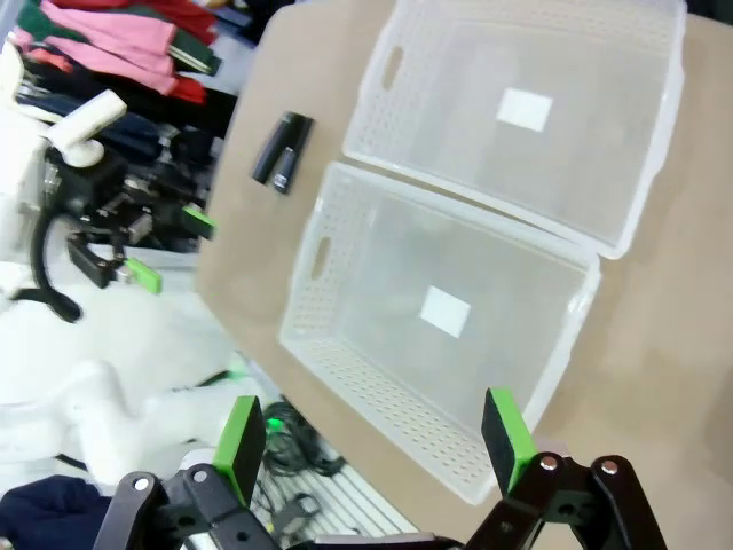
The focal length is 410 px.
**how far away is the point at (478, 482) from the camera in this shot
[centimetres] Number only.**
30.8

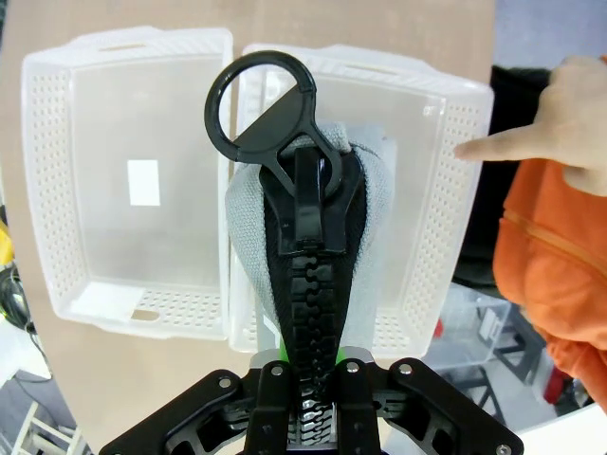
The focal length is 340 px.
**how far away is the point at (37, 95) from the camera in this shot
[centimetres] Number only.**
24.6

